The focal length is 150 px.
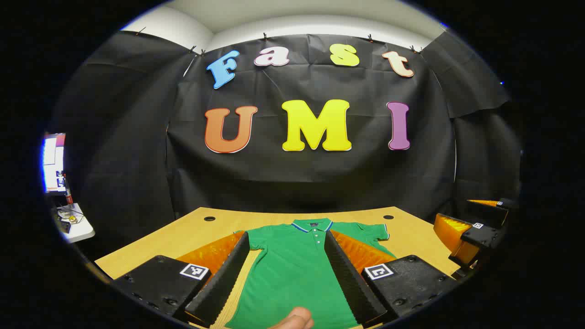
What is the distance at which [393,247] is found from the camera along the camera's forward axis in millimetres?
301

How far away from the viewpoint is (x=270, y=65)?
68.6 cm

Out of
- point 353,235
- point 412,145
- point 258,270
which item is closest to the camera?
point 258,270

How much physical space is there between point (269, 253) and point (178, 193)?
755 mm

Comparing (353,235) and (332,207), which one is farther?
(332,207)

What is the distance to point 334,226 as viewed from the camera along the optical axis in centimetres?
50.2

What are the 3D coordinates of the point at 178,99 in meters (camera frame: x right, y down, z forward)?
(-0.764, -0.515, 0.668)

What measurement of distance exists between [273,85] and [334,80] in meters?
0.347

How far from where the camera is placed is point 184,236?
37.0cm

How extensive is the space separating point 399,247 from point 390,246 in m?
0.032

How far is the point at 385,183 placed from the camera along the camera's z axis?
2.255ft

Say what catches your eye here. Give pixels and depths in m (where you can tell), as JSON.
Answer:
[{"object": "green shirt", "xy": [292, 269], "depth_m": 0.280}, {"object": "wooden table", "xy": [183, 237], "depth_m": 0.361}, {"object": "black cloth wall", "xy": [311, 183], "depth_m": 0.705}, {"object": "small white shelf", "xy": [83, 230]}]

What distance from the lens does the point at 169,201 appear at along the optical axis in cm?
67.3

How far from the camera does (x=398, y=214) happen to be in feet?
1.753

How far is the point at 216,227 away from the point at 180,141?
0.609 meters

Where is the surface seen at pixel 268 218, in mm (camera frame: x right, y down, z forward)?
(-100, 266, 620)

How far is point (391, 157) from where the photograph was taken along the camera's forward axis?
667 mm
